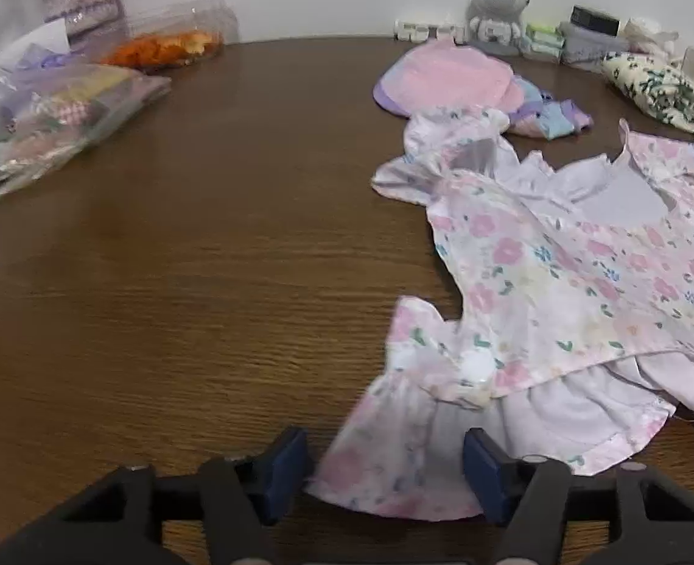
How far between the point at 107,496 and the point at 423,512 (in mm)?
100

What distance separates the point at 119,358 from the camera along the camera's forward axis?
203 millimetres

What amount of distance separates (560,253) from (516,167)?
4.19 inches

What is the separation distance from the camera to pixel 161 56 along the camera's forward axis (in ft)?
1.868

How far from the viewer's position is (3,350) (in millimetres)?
210

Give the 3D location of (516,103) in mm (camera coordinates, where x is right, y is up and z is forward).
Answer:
(141, 157, 350)

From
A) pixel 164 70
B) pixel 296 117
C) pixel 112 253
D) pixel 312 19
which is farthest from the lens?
pixel 312 19

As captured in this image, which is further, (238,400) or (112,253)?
(112,253)

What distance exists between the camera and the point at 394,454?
14.3 centimetres

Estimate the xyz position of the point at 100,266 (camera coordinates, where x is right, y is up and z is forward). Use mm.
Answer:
(-155, 13, 255)

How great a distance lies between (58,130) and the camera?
0.385m

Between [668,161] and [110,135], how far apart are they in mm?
535

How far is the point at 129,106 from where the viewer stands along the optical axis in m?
0.434

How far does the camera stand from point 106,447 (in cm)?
16.7

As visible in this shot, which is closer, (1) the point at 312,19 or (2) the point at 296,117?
(2) the point at 296,117

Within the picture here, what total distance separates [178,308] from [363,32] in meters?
0.612

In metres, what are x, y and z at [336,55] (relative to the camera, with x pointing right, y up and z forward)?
(-0.019, 0.305, 0.556)

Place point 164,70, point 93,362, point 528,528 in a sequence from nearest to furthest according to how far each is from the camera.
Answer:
1. point 528,528
2. point 93,362
3. point 164,70

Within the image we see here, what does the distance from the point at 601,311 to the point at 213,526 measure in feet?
0.577

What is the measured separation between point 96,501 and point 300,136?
0.334 m

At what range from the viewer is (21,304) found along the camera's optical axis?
237mm

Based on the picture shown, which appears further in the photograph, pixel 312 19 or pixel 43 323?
pixel 312 19

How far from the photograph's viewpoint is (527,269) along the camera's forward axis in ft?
0.628
